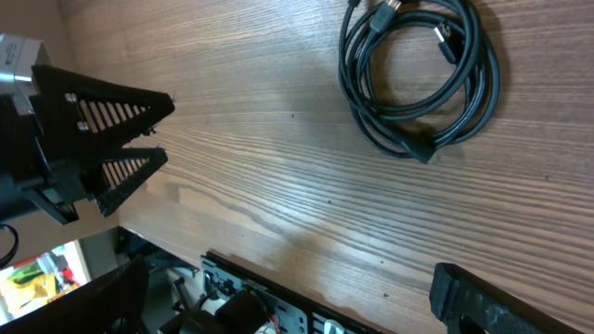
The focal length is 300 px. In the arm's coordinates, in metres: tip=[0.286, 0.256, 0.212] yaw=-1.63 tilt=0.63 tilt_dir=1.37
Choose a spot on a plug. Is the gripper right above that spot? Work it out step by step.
Plug: at (450, 44)
Where the gripper would land: (438, 140)
Error right in the picture ≈ -0.003 m
Error up in the picture ≈ 0.076 m
Picture right, in the arm's axes = (cos(yaw), sin(yaw)) = (cos(-1.63), sin(-1.63)) = (-0.059, -0.998)
Picture up, in the arm's axes = (-sin(yaw), cos(yaw)) = (0.998, -0.059)
Move = error right * picture right + error up * picture up = -0.003 * (-0.059, -0.998) + 0.076 * (0.998, -0.059) = (0.076, -0.001) m
New position = tip + move = (0.286, 0.256) + (0.076, -0.001) = (0.362, 0.255) m
Length of the move = sqrt(0.076^2 + (-0.001)^2) = 0.076 m
Lined up (within 0.02 m)? 0.076 >= 0.02, so no
